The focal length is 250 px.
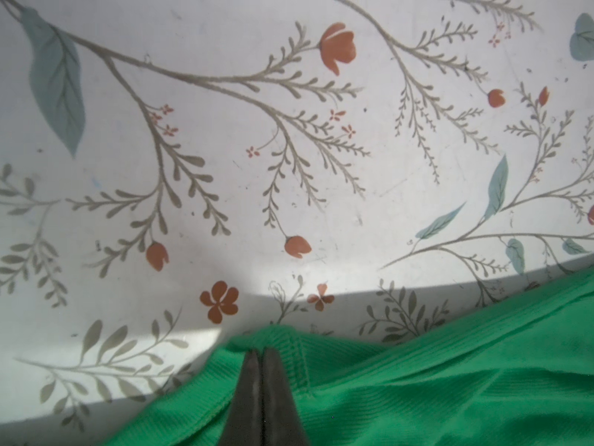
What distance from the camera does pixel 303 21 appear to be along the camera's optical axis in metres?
0.093

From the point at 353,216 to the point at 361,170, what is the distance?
1.9cm

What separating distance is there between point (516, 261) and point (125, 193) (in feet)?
0.634

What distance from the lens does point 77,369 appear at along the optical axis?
0.294 feet

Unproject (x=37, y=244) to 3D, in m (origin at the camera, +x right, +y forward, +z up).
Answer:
(-0.092, 0.078, -0.007)

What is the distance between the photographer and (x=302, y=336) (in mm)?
114

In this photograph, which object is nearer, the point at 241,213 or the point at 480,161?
the point at 241,213

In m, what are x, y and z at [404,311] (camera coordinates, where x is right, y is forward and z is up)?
(0.053, 0.134, -0.042)

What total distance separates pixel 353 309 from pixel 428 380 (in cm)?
5.6

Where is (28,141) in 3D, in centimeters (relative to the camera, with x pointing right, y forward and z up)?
(-8.9, 7.2, 2.5)

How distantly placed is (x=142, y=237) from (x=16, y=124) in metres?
0.051

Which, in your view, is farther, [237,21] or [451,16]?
[451,16]

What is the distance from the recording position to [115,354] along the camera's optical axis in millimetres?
93

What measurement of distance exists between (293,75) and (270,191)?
4.2 centimetres

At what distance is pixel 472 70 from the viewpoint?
119 millimetres

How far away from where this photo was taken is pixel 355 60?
102mm

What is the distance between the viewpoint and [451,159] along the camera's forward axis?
0.410 ft

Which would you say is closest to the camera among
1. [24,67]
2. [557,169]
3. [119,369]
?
[24,67]

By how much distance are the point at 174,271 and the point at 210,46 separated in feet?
0.259

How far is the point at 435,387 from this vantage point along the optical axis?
140 millimetres

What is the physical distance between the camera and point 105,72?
7.5cm

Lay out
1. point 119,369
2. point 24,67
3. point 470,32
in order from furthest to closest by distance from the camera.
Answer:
1. point 470,32
2. point 119,369
3. point 24,67

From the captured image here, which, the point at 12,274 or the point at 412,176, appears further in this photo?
the point at 412,176
